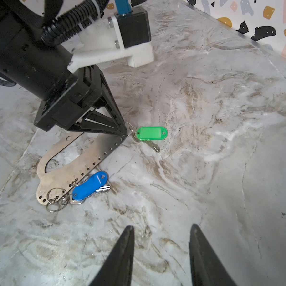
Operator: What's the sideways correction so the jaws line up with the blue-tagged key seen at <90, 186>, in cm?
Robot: left by 9 cm
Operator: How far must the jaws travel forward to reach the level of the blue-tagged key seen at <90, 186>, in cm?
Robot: 11 cm
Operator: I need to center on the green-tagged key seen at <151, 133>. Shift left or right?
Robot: left
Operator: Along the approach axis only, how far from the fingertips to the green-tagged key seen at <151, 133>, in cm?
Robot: 17 cm
